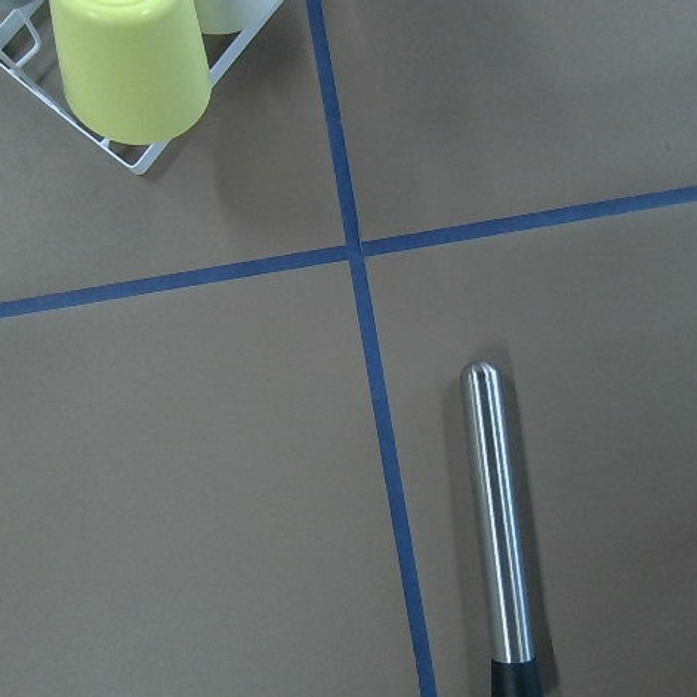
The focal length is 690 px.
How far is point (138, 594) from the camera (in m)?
0.422
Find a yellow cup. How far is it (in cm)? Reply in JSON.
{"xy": [133, 59], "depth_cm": 30.6}
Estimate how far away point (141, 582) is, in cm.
42.3
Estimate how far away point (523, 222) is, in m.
0.430
